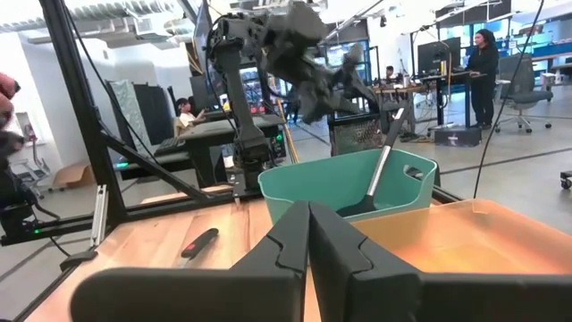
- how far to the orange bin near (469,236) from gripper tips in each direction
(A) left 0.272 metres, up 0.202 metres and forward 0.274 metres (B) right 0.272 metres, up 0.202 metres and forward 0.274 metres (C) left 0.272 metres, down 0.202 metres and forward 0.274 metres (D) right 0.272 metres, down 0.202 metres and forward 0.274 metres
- (D) right 0.272 metres, down 0.202 metres and forward 0.274 metres
